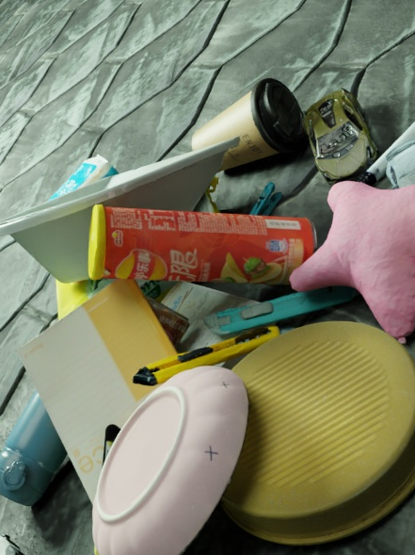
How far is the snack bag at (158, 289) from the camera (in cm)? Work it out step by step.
Edge pixels: (57, 318), (218, 211)
Real span across the view ~ 23.0 cm
Span in pixels = sqrt((218 - 57)**2 + (318 - 211)**2) = 193 px
Focal length ~ 860 px
Distance from the camera = focal length * real span / span in pixels = 860 * 23.0 / 193 = 102.5 cm
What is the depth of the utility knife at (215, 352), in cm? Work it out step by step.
Edge pixels: (132, 381), (280, 331)
Real span across the view ~ 14.5 cm
Span in pixels = sqrt((280 - 132)**2 + (381 - 331)**2) = 156 px
Distance from the camera = focal length * real span / span in pixels = 860 * 14.5 / 156 = 79.9 cm
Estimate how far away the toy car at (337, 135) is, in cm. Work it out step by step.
Edge pixels: (323, 96), (354, 177)
Real span across the view ~ 9.8 cm
Span in pixels = sqrt((354 - 323)**2 + (177 - 96)**2) = 87 px
Distance from the camera = focal length * real span / span in pixels = 860 * 9.8 / 87 = 96.9 cm
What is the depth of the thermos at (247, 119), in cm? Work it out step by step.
Edge pixels: (194, 149), (280, 81)
Real span across the view ~ 13.5 cm
Span in pixels = sqrt((280 - 194)**2 + (149 - 81)**2) = 110 px
Distance from the camera = focal length * real span / span in pixels = 860 * 13.5 / 110 = 105.5 cm
